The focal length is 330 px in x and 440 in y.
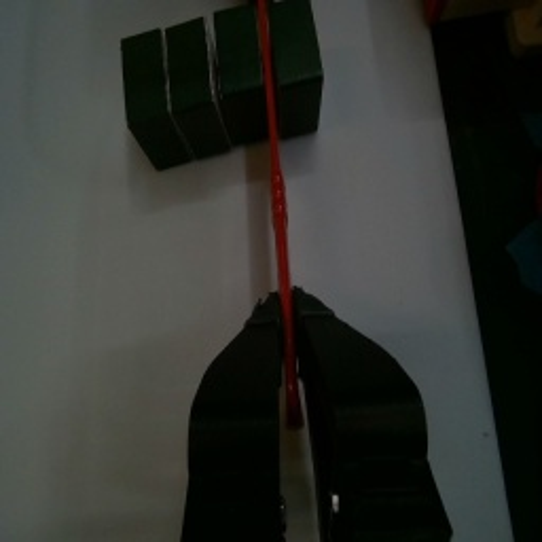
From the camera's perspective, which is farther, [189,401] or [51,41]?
[51,41]

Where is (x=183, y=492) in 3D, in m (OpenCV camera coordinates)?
(-0.038, 0.069, 0.138)

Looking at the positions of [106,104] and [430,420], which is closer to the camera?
[430,420]

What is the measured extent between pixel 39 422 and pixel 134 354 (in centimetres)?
4.7

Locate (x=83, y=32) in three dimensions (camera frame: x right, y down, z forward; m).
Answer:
(-0.099, -0.093, 0.171)

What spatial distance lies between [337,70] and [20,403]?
0.187 metres

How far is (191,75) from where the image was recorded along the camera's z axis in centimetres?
13.0

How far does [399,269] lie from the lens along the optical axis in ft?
0.485

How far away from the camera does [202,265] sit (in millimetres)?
151

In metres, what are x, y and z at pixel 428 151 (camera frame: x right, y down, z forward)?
(0.073, -0.042, 0.155)

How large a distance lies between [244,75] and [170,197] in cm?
5.6

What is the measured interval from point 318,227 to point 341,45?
72 mm

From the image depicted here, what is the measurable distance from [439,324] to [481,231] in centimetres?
3.8

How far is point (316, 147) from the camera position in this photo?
0.516 ft

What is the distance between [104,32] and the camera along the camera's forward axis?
0.559ft

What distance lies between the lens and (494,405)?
138mm

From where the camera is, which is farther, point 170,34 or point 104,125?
point 104,125

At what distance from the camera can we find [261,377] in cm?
8.3

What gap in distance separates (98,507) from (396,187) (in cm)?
16.8

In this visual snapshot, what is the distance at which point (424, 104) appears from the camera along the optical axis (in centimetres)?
15.9

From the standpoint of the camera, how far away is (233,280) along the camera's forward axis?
149mm
